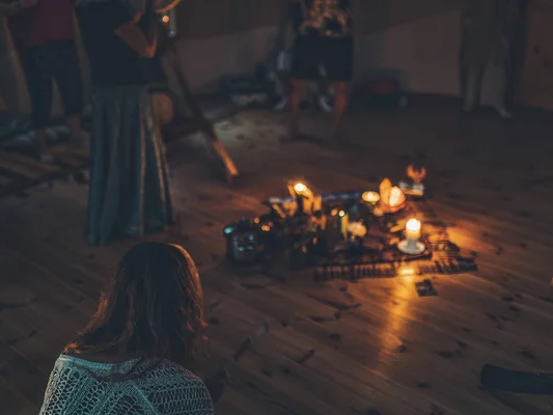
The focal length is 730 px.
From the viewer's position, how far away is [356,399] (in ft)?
12.1

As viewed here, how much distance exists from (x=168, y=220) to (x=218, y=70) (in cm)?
381

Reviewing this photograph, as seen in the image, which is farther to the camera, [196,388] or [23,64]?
[23,64]

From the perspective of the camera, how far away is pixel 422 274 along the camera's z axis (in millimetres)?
4837

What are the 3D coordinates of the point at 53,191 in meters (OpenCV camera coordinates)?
(-1.93, -0.14, 6.31)

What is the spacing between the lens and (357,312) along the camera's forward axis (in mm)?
4434

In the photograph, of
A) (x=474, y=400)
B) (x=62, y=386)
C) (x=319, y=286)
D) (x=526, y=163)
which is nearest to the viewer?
(x=62, y=386)

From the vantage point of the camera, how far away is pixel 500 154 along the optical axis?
22.8 ft

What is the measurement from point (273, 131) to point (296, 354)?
4.05 meters

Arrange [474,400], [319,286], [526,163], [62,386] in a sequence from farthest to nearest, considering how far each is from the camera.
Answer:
[526,163] → [319,286] → [474,400] → [62,386]

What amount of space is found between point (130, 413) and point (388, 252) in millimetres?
3116

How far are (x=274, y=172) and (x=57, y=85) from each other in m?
2.38

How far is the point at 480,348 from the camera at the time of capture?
4.08 m

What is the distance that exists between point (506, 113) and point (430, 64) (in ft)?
3.93

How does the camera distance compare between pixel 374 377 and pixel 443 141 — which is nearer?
pixel 374 377

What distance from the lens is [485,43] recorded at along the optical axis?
7.89 metres

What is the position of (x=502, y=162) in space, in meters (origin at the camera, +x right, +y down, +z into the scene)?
(2.11, -0.42, 6.75)

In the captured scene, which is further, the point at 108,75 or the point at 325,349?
the point at 108,75

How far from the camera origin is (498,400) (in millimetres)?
3675

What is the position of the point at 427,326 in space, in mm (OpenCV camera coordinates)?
(896, 703, 4288)

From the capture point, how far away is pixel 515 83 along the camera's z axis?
27.3 feet

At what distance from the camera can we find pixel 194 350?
98.0 inches

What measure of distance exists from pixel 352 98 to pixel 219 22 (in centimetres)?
185
